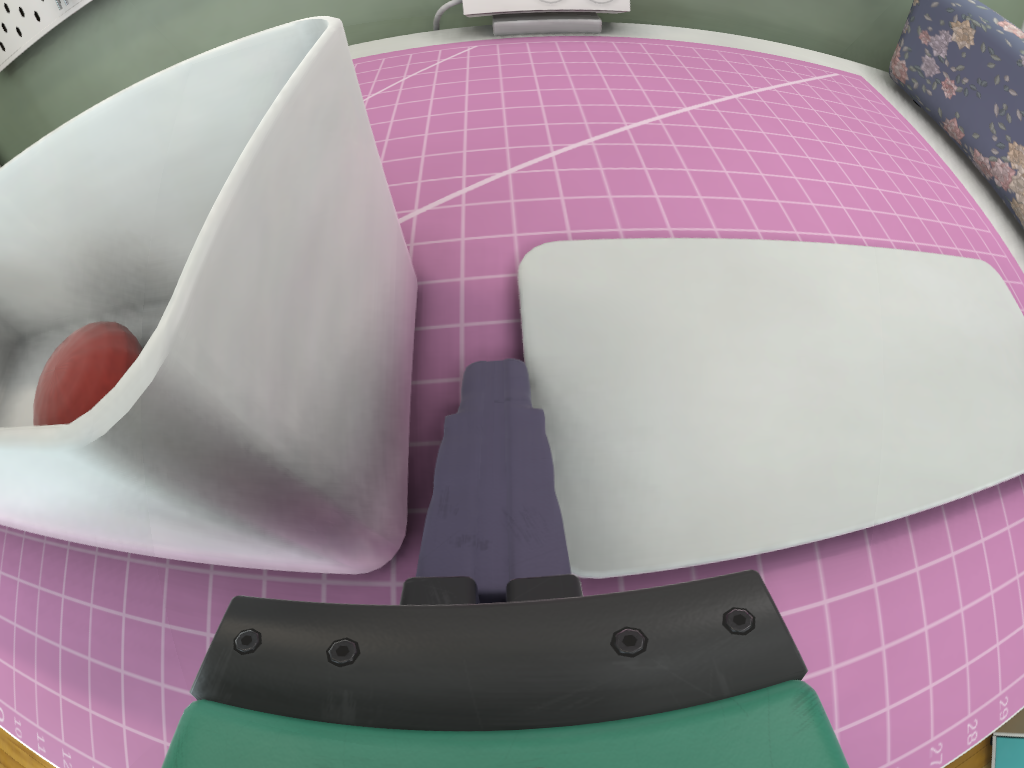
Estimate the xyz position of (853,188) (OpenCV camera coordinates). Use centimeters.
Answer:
(22.4, -12.8, 23.5)

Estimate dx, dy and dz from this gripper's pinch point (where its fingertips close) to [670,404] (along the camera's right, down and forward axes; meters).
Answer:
(0.060, 0.008, -0.012)

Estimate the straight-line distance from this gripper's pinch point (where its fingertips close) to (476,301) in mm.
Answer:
47

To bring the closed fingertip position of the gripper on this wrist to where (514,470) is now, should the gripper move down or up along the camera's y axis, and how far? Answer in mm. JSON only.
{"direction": "down", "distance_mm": 20}

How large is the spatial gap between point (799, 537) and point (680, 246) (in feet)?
0.423

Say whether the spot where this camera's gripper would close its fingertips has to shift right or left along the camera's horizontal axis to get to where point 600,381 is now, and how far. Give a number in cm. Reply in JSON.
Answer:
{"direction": "right", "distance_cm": 3.6}

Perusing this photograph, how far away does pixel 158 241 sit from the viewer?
16.8cm

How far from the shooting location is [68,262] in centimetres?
16.3

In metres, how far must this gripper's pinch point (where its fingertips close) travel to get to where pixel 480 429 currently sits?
0.048

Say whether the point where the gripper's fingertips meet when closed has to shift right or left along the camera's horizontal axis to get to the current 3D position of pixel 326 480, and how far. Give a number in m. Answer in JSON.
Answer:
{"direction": "left", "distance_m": 0.033}

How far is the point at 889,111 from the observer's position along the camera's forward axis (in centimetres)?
29.9

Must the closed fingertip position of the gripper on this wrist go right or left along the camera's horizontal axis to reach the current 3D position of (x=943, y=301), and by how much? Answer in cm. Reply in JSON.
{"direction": "right", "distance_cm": 23.5}

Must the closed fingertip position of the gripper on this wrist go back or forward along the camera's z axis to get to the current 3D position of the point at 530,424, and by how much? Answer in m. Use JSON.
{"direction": "back", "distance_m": 0.046}

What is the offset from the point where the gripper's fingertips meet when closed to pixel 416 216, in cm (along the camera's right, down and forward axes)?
(-4.3, -8.4, 5.9)

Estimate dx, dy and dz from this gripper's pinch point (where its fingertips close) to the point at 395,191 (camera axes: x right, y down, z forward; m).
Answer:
(-0.058, -0.104, 0.070)

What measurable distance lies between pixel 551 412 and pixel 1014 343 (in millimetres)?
278

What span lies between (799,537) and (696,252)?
0.409 feet

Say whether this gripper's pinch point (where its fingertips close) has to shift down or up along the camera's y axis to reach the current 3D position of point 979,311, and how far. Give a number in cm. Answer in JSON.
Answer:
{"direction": "up", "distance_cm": 4.0}

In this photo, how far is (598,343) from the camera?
17.0cm

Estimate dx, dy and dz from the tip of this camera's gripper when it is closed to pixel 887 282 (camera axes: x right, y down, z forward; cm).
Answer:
(19.4, -5.0, 1.3)
